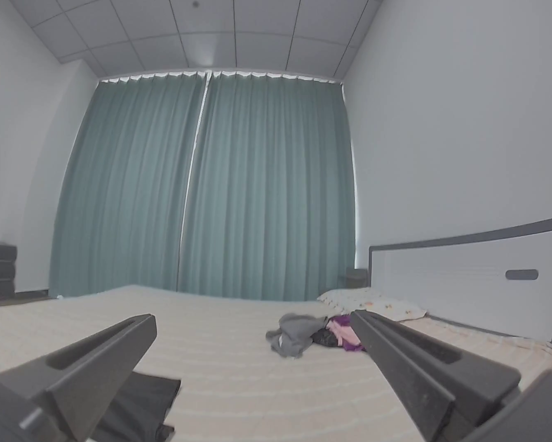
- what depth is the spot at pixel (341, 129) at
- 2.282 m
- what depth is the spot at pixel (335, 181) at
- 2.165 m
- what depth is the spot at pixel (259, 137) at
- 2.130 m
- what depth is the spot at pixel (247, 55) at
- 2.006 m
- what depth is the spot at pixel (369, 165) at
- 1.865 m
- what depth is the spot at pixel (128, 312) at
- 0.837 m
